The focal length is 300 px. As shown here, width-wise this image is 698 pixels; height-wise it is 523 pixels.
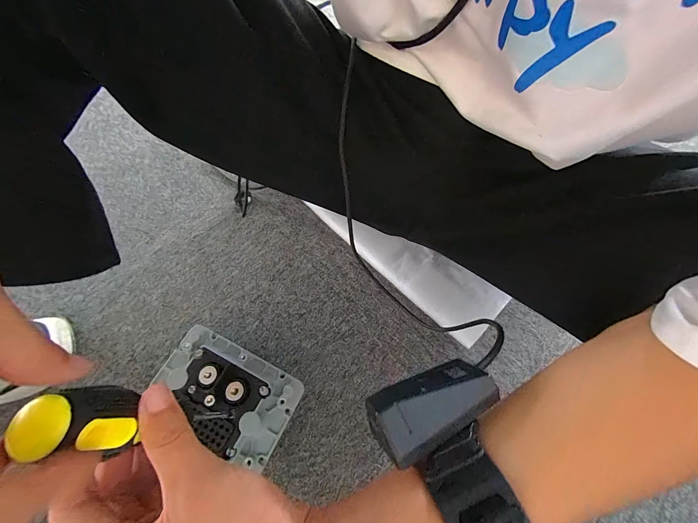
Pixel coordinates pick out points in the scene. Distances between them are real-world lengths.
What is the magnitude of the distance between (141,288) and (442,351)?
0.429 metres

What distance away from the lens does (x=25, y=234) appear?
0.764 feet

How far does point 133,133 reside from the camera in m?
0.567

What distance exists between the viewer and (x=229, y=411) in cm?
30.5

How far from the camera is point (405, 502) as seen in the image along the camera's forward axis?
0.149 meters

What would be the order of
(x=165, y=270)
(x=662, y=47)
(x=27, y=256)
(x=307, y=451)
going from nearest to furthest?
(x=662, y=47) < (x=27, y=256) < (x=307, y=451) < (x=165, y=270)

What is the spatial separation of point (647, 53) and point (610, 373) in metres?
0.160

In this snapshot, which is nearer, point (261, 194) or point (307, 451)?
point (307, 451)

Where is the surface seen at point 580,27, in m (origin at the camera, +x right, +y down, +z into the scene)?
(0.114, -0.115, 0.148)

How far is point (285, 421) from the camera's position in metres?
0.322

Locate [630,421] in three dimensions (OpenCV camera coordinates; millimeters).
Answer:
(136, 78, 145)

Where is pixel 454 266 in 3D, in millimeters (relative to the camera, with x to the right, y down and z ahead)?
(153, 7, 435)

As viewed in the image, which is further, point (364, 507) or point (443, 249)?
point (443, 249)

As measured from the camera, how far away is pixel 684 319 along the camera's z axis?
15.2 cm

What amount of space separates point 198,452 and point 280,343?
0.807ft

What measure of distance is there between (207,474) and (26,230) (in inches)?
9.38

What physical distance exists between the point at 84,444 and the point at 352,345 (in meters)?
0.298

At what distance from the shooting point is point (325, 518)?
0.154m

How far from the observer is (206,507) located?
0.138m

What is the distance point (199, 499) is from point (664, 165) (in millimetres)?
352

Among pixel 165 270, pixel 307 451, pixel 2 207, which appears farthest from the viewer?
pixel 165 270

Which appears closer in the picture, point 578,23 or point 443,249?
point 578,23

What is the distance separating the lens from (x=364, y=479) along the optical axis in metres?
0.334
